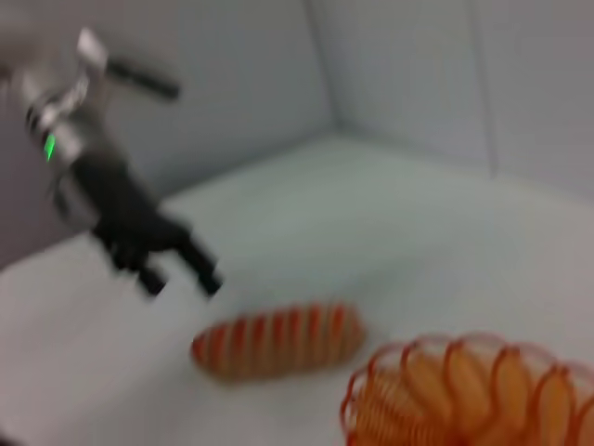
1. Answer this for the image: the spot at pixel (351, 287) closer to the camera than the spot at pixel (183, 104)? Yes or no?
Yes
2. Which is the closer of the two, the spot at pixel (32, 190) or the spot at pixel (360, 409)? Answer in a sentence.
Of the spot at pixel (32, 190) and the spot at pixel (360, 409), nearest the camera position is the spot at pixel (360, 409).
3. What is the depth value of the spot at pixel (436, 136) in cm? Answer in a sentence.
The estimated depth of the spot at pixel (436, 136) from the camera is 77.4 cm.
4. What depth would a depth sensor at the camera report for the spot at pixel (552, 321) in cm? Answer in a sentence.
The estimated depth of the spot at pixel (552, 321) from the camera is 43.8 cm.
5. Estimate depth: the spot at pixel (119, 224). I need it in cm. Answer in a sentence.
The spot at pixel (119, 224) lies at roughly 44.0 cm from the camera.
6. In three-dimensional space, how far apart are the spot at pixel (183, 104) and the spot at pixel (552, 321) in cm? Answer in a sentence.
The distance from the spot at pixel (183, 104) to the spot at pixel (552, 321) is 70.1 cm.
7. If you measured straight from the spot at pixel (360, 409) to the spot at pixel (119, 224) with a ruler, what would you get in cm? Answer in a sentence.
Taking depth into account, the spot at pixel (360, 409) and the spot at pixel (119, 224) are 22.8 cm apart.
